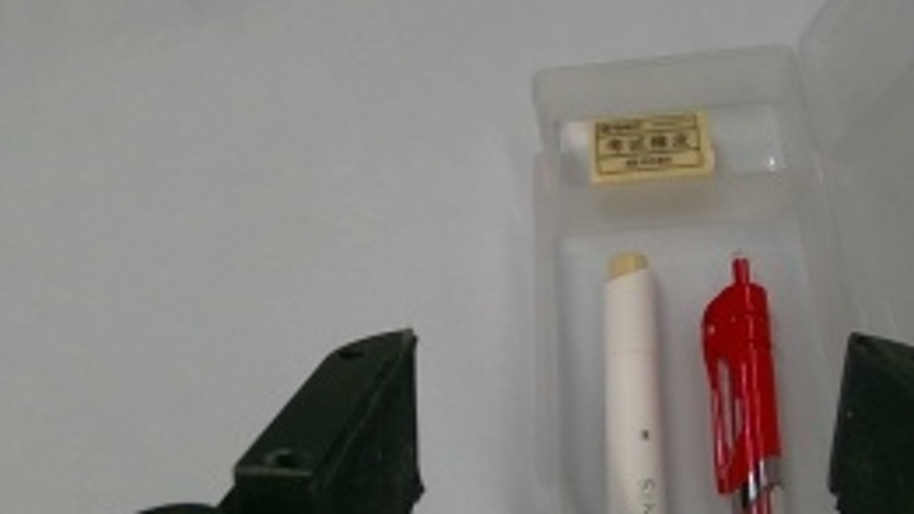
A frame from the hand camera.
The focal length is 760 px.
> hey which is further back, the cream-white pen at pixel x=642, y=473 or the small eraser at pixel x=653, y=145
The small eraser
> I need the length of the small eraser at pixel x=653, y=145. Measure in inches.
1.3 in
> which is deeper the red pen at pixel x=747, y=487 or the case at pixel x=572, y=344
The case
